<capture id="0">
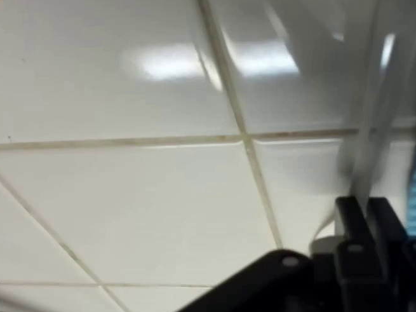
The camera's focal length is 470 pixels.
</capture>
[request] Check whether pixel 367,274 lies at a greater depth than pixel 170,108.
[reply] no
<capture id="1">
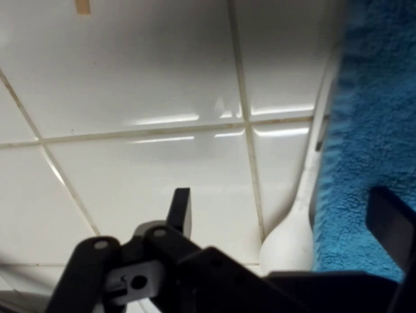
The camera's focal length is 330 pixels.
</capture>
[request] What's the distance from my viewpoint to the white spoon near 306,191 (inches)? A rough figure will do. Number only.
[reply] 7
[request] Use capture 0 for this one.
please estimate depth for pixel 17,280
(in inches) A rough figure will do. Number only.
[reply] 12
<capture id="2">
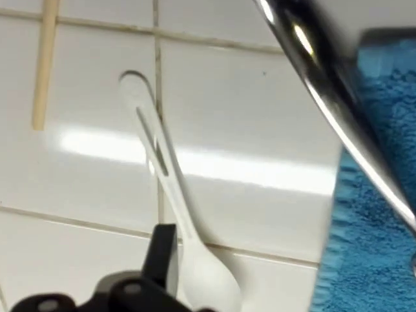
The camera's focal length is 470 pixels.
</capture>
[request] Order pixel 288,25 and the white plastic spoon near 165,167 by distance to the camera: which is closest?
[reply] pixel 288,25
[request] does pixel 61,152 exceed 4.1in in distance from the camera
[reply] yes
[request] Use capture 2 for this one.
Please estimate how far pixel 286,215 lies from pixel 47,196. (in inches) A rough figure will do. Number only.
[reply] 5
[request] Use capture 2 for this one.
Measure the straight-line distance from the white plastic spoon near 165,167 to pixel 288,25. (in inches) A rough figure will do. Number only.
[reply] 3
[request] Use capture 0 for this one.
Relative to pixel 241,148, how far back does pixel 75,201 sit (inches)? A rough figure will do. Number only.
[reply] 2
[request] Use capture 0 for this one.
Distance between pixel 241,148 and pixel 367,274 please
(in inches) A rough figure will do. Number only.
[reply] 3
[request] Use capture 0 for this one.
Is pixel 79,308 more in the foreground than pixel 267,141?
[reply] no
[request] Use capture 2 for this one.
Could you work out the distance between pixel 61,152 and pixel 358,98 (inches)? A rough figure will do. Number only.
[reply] 5
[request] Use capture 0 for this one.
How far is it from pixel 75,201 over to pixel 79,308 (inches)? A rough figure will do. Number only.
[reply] 5
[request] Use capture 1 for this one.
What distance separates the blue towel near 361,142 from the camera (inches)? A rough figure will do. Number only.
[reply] 6
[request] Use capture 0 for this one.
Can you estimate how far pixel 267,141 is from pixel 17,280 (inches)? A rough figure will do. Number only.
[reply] 8
